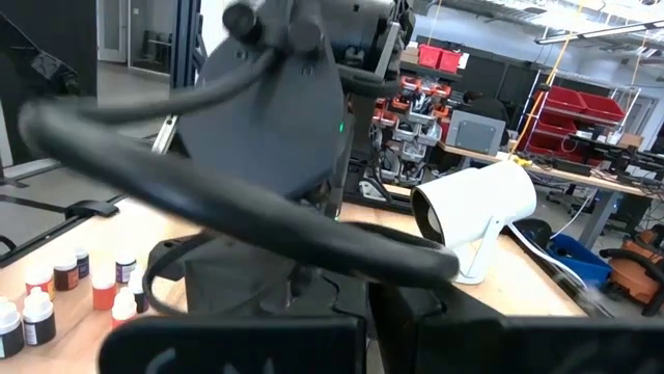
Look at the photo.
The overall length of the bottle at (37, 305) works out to 46mm.
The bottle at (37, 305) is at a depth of 261mm.
